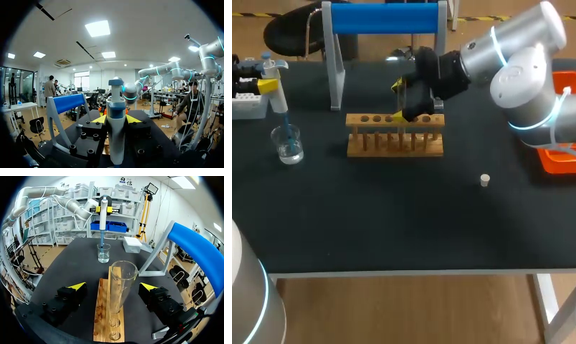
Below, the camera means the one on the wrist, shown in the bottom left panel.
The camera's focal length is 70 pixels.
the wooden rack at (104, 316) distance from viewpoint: 16 cm.
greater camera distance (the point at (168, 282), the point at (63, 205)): The point at (63, 205).
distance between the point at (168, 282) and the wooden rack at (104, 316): 34 cm.
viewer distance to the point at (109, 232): 206 cm.
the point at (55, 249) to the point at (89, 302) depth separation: 154 cm.
